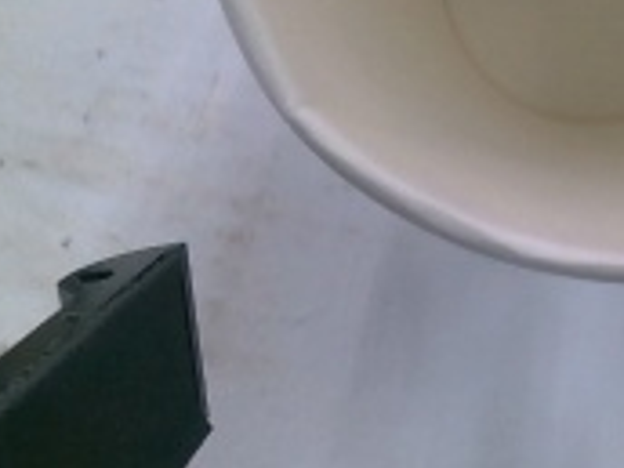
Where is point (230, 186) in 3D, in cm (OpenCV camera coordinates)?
(-2.0, -1.2, 21.9)

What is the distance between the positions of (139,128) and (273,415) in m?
0.093

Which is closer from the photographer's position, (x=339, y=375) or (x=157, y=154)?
(x=339, y=375)

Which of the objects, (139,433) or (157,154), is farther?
(157,154)

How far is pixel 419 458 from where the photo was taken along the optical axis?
17.3 centimetres

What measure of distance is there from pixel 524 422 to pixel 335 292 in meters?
0.056

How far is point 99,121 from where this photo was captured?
23.0 centimetres

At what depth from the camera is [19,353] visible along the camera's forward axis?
77mm

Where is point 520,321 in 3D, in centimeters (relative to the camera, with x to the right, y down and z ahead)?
(5.4, 2.2, 19.7)

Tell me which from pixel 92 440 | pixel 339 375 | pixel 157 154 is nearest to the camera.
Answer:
pixel 92 440

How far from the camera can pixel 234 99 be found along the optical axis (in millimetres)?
239

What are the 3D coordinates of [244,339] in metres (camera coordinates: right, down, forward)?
(-0.015, 0.025, 0.190)

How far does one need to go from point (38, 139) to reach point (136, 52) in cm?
4.2

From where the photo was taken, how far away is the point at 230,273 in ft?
0.661

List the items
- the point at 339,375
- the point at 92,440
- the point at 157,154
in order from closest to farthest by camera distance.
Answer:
the point at 92,440 < the point at 339,375 < the point at 157,154

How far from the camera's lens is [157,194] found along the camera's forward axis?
0.216 meters

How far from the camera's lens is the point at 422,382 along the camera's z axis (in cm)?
18.5

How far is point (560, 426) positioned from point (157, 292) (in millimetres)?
122

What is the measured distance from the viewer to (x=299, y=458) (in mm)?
172

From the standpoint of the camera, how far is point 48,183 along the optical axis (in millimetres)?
216

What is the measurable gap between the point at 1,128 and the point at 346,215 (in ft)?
0.300

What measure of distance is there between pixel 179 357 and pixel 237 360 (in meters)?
0.094
